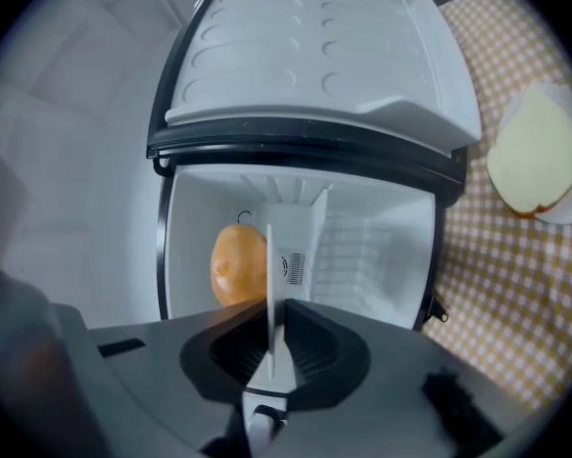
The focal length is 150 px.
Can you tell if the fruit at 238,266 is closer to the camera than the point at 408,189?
Yep
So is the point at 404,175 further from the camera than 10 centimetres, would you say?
Yep
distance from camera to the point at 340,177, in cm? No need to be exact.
About 19 centimetres
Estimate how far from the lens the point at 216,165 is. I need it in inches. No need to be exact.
About 8 inches
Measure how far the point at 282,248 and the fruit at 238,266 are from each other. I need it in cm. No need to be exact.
About 31 centimetres
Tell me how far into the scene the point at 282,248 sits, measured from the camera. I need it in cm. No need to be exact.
About 42 centimetres
